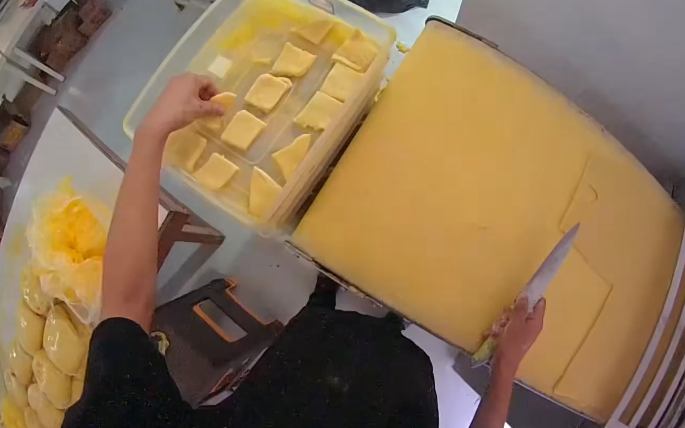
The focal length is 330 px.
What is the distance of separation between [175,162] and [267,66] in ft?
0.71

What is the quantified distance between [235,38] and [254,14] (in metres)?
0.06

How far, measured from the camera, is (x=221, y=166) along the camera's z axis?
46.2cm

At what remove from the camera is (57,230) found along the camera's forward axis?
23.20 inches

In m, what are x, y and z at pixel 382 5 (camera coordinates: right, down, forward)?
(0.236, -1.089, 1.452)

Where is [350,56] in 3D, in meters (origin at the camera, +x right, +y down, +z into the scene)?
(0.016, -0.245, 0.467)

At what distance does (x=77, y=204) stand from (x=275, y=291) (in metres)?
0.96

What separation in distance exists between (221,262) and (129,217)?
1.14m

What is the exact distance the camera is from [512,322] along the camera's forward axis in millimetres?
418

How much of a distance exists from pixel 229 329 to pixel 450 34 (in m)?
1.08

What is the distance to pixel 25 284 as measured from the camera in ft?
2.18

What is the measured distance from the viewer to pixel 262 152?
480 mm

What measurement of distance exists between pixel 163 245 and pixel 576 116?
1020 millimetres

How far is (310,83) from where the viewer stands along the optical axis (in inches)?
19.01

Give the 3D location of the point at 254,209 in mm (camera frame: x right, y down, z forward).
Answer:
(-125, -6, 450)

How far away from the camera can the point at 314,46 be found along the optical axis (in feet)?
1.59

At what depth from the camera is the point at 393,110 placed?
1.746 ft

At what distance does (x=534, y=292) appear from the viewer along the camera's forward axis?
43.0 cm
